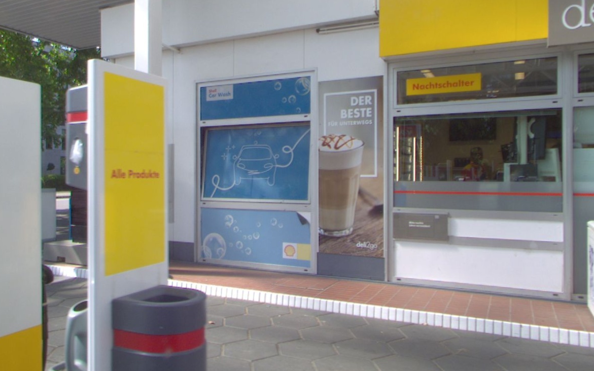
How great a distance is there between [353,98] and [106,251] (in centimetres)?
423

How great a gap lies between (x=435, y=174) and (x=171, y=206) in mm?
9948

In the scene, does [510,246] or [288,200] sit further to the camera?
[288,200]

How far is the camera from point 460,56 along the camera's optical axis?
6323 mm

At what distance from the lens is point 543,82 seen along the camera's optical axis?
27.1 ft

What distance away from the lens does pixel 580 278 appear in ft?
19.4

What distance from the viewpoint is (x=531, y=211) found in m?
6.08

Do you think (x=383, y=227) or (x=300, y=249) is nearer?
(x=383, y=227)

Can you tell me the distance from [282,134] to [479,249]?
118 inches

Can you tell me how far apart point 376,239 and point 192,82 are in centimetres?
371

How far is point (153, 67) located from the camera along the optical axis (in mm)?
7003

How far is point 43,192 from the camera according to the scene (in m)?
2.34

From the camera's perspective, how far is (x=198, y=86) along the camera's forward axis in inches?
306

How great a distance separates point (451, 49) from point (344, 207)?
2321mm

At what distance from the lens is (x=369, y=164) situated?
677 centimetres

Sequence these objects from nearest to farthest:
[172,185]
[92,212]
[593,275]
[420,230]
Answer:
[172,185] < [593,275] < [420,230] < [92,212]

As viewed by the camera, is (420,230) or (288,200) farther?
(288,200)

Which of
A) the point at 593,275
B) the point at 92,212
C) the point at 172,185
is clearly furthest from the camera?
the point at 92,212

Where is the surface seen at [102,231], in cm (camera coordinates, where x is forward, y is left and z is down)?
(782, 317, 72)

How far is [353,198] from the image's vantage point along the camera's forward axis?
6.85 m

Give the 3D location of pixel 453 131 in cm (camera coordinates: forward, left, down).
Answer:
(1112, -332, -113)

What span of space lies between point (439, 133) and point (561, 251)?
5.64 m

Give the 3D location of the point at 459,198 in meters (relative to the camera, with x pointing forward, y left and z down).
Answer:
(6.38, -1.98, 0.15)
